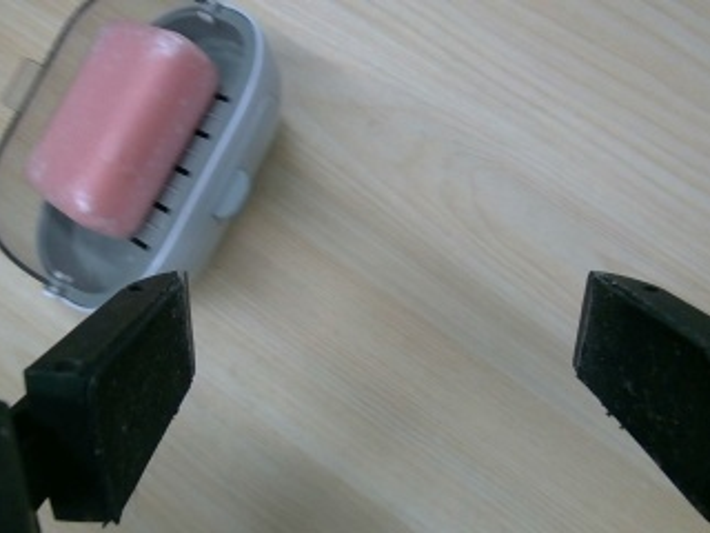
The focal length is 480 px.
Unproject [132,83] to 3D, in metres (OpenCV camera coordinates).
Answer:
(-0.082, -0.067, 0.174)

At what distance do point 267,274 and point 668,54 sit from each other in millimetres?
213

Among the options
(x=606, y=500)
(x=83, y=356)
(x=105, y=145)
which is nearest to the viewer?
(x=83, y=356)

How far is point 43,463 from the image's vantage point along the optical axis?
6.4 centimetres

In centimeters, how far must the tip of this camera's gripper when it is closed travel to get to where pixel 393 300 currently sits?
11.1

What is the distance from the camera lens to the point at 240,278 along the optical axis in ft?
0.739

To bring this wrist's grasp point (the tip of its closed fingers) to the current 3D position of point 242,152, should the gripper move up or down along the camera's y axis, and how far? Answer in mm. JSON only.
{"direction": "up", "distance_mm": 51}

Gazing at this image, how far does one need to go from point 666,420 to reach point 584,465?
16.2cm

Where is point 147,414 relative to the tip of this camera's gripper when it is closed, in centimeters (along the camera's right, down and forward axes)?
(-3.9, 1.7, -3.6)

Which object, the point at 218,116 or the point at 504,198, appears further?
the point at 504,198

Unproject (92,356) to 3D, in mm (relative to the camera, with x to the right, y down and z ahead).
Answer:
(-36, 12, 65)

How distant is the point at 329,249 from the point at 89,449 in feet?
0.546

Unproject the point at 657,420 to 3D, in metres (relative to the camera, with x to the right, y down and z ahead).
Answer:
(0.049, 0.025, 0.079)

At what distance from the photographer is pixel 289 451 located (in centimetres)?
22.0

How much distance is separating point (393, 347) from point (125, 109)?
0.147 metres

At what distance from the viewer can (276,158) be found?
0.747 feet

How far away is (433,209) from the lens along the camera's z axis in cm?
22.4

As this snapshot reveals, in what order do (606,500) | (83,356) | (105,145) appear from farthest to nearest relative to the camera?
(606,500)
(105,145)
(83,356)

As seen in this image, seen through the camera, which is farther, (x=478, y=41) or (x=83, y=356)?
(x=478, y=41)

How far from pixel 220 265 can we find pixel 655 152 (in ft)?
0.681

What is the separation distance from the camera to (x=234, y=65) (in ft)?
0.633

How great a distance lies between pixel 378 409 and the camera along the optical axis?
0.220 m

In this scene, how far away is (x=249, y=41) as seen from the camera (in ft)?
0.611

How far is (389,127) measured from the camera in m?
0.227

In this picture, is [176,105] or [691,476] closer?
[691,476]

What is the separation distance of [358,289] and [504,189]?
0.082m

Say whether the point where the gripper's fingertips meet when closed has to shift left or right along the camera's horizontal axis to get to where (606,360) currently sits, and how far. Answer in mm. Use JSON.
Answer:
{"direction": "right", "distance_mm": 41}
